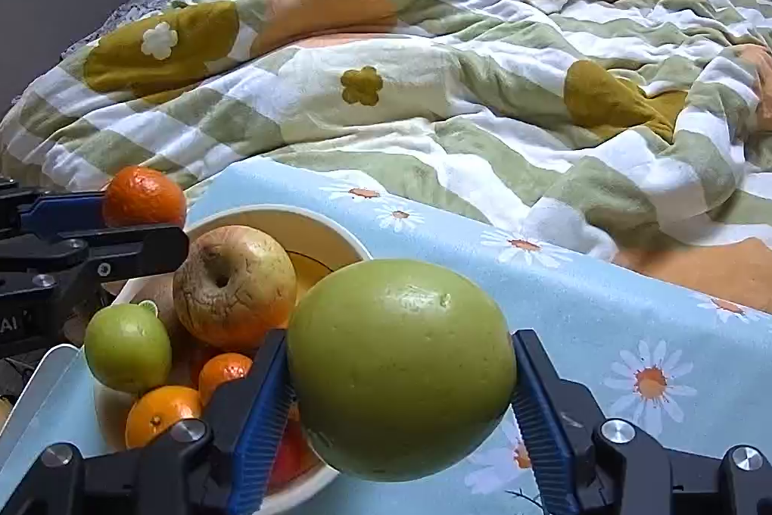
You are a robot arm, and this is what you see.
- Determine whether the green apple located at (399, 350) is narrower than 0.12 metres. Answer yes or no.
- yes
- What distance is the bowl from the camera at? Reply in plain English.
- From the lens, the bowl is about 0.289 metres away.
